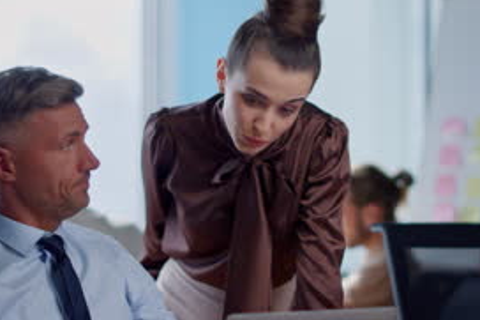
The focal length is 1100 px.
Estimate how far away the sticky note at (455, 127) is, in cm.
512.9
